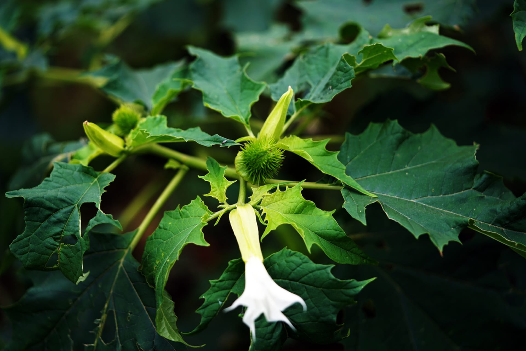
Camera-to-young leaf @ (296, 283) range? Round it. ~0.29 metres
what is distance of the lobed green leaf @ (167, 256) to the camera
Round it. ~0.30 metres
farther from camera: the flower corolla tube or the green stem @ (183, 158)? the green stem
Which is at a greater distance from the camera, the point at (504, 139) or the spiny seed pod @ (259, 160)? the point at (504, 139)
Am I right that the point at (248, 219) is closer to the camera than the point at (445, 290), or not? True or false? true
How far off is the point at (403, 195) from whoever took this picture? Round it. ~0.33 metres
